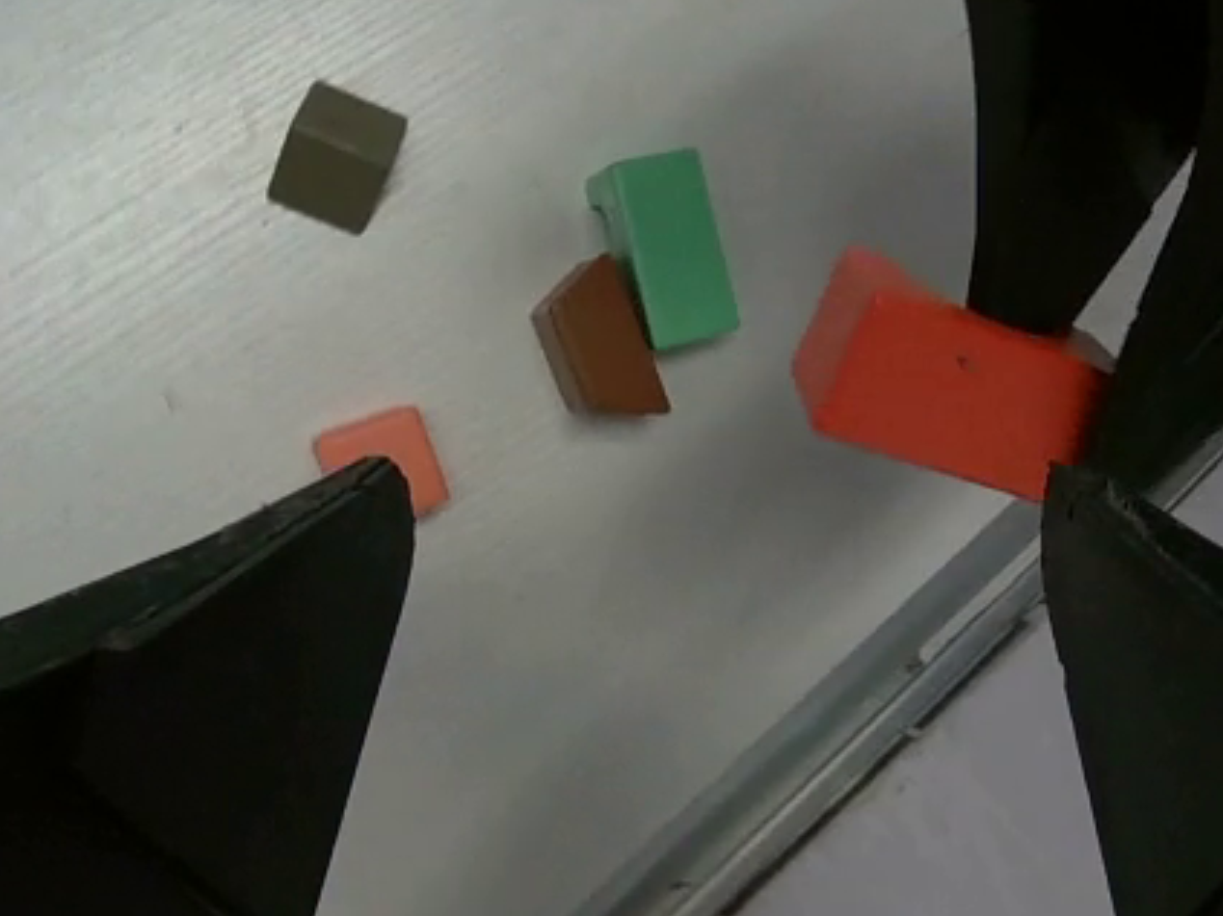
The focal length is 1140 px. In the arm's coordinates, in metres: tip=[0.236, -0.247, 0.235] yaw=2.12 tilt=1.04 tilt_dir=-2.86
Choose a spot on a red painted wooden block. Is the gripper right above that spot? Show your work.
Red painted wooden block: at (915, 379)
Going straight down, the gripper lands at: (454, 475)
Error right in the picture ≈ 0.053 m
Error up in the picture ≈ 0.019 m
Picture right, in the arm's axes = (cos(yaw), sin(yaw)) = (cos(2.12), sin(2.12)) = (-0.522, 0.853)
Picture up, in the arm's axes = (-sin(yaw), cos(yaw)) = (-0.853, -0.522)
Move = error right × picture right + error up × picture up = 0.053 × (-0.522, 0.853) + 0.019 × (-0.853, -0.522) = (-0.044, 0.035) m
New position = tip + move = (0.236, -0.247) + (-0.044, 0.035) = (0.192, -0.212) m
Distance to move = √((-0.044)² + 0.035²) = 0.056 m
Lined up (within 0.02 m)? 0.056 ≥ 0.02, so no
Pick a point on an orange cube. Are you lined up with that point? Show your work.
Orange cube: at (394, 434)
Going straight down, the gripper lands at: (454, 475)
Error right in the picture ≈ -0.021 m
Error up in the picture ≈ 0.012 m
Picture right, in the arm's axes = (cos(yaw), sin(yaw)) = (cos(2.12), sin(2.12)) = (-0.522, 0.853)
Picture up, in the arm's axes = (-sin(yaw), cos(yaw)) = (-0.853, -0.522)
Move = error right × picture right + error up × picture up = -0.021 × (-0.522, 0.853) + 0.012 × (-0.853, -0.522) = (0.001, -0.024) m
New position = tip + move = (0.236, -0.247) + (0.001, -0.024) = (0.237, -0.271) m
Distance to move = √(0.001² + (-0.024)²) = 0.024 m
Lined up (within 0.02 m)? 0.024 ≥ 0.02, so no
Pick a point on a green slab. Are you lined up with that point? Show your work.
Green slab: at (651, 203)
Going straight down, the gripper lands at: (454, 475)
Error right in the picture ≈ 0.051 m
Error up in the picture ≈ 0.084 m
Picture right, in the arm's axes = (cos(yaw), sin(yaw)) = (cos(2.12), sin(2.12)) = (-0.522, 0.853)
Picture up, in the arm's axes = (-sin(yaw), cos(yaw)) = (-0.853, -0.522)
Move = error right × picture right + error up × picture up = 0.051 × (-0.522, 0.853) + 0.084 × (-0.853, -0.522) = (-0.098, 0.000) m
New position = tip + move = (0.236, -0.247) + (-0.098, 0.000) = (0.138, -0.247) m
Distance to move = √((-0.098)² + 0.000²) = 0.098 m
Lined up (within 0.02 m)? 0.098 ≥ 0.02, so no
